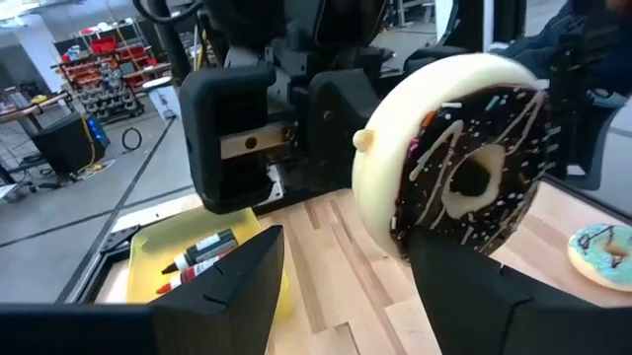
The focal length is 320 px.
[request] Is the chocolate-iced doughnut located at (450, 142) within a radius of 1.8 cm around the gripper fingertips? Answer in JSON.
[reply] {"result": false}
